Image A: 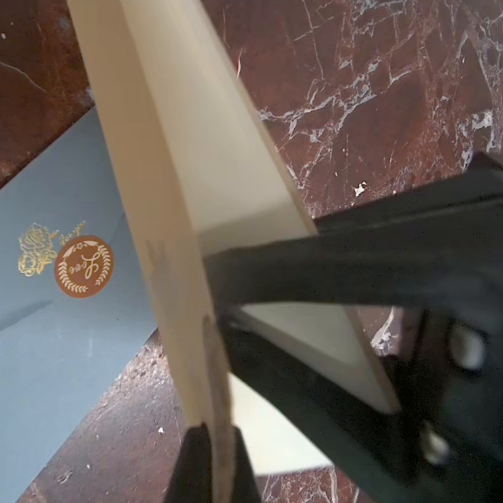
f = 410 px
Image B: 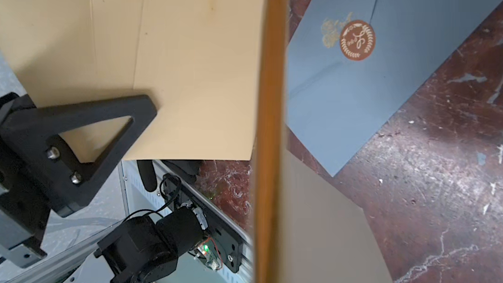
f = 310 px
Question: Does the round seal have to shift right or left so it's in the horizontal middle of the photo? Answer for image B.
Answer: left

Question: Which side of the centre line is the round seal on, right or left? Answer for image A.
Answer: left

